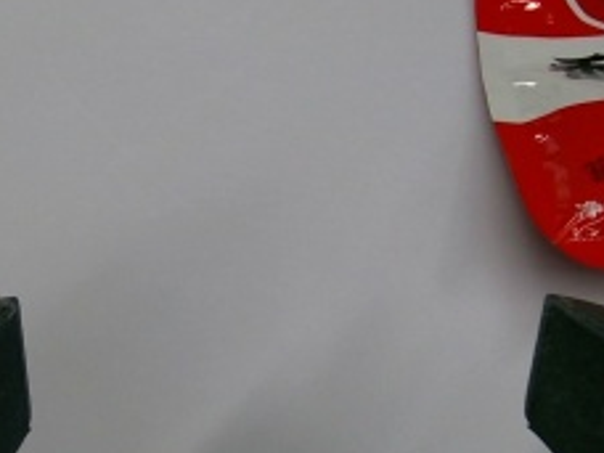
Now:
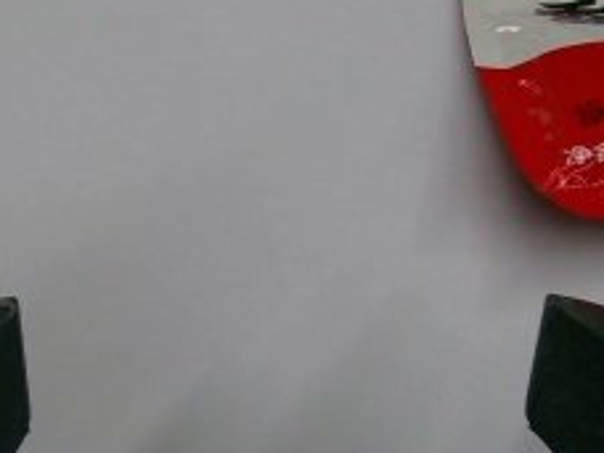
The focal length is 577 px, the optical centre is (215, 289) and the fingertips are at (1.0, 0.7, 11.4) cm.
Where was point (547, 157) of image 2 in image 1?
[560, 210]
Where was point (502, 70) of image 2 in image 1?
[518, 124]
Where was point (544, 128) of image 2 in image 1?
[557, 182]
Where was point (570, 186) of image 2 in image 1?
[583, 239]
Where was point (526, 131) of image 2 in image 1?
[540, 185]
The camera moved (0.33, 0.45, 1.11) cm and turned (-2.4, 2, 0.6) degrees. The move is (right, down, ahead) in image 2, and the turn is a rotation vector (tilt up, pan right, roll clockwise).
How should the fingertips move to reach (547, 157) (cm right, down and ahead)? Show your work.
Match in image 1: (560, 210)
Lens distortion: small
Without the rotation = (560, 210) rotated by (2.4, -2, -0.6) degrees = (534, 184)
Shift in y = 184 - 157 = 27 px
Pixels from centre = 184 - 289 = -105 px
Depth = (focal length * move down - pixels from centre * move ahead) / shift = (577 * 0.45 - (-105) * 1.11) / 27 = (259.65 - (-116.55)) / 27 = 376.2 / 27 = 13.9 cm
Right of the camera = (x - centre x) * depth / focal length = (547 - 215) * 13.9 / 577 = 8.0 cm
Down from the camera = (y - centre y) * depth / focal length = (157 - 289) * 13.9 / 577 = -3.2 cm
From the fingertips = (right, down, depth) - fingertips = (8.0, -3.2, 13.9) - (1.0, 0.7, 11.4) = (7.0, -3.9, 2.5) cm
Between the fingers? no
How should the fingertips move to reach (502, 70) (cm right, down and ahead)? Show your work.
Match in image 1: (518, 124)
Lens distortion: small
Without the rotation = (518, 124) rotated by (2.4, -2, -0.6) degrees = (495, 98)
Shift in y = 98 - 70 = 28 px
Pixels from centre = 98 - 289 = -191 px
Depth = (focal length * move down - pixels from centre * move ahead) / shift = (577 * 0.45 - (-191) * 1.11) / 28 = (259.65 - (-212.01)) / 28 = 471.66 / 28 = 16.8 cm
Right of the camera = (x - centre x) * depth / focal length = (502 - 215) * 16.8 / 577 = 8.4 cm
Down from the camera = (y - centre y) * depth / focal length = (70 - 289) * 16.8 / 577 = -6.4 cm
From the fingertips = (right, down, depth) - fingertips = (8.4, -6.4, 16.8) - (1.0, 0.7, 11.4) = (7.4, -7.1, 5.4) cm
Between the fingers? no
